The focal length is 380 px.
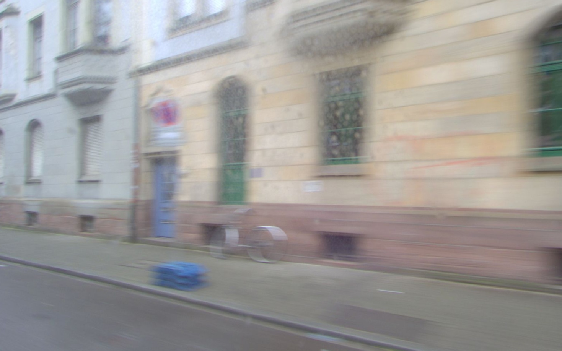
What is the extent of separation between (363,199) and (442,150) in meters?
1.58

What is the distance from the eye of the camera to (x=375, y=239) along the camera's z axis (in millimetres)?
6471

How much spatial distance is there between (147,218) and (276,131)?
4.88 metres

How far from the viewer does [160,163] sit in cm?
1070

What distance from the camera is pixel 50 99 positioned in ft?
45.9

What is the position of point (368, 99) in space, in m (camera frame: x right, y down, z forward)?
(1.59, -1.32, 6.74)

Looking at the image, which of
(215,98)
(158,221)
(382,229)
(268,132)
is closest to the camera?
(382,229)

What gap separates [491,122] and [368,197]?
7.49 ft

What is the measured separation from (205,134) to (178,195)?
164 centimetres

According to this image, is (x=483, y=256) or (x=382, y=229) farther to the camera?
(x=382, y=229)

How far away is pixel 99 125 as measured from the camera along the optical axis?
12.4 m

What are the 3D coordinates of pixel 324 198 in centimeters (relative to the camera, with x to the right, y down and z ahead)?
(84, 42, 719)

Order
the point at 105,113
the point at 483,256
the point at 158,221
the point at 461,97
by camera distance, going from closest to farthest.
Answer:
the point at 483,256 < the point at 461,97 < the point at 158,221 < the point at 105,113

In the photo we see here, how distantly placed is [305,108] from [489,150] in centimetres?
345

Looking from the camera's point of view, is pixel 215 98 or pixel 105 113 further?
pixel 105 113

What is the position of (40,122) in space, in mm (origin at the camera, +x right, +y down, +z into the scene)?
(-8997, -1910, 14745)

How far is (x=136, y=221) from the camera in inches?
420

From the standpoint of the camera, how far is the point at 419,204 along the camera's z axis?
20.0 ft

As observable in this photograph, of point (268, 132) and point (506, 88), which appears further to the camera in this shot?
point (268, 132)

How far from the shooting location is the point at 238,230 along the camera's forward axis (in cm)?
829

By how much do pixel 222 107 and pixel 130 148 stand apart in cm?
349

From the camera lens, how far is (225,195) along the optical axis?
9082 millimetres

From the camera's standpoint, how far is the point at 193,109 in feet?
31.2
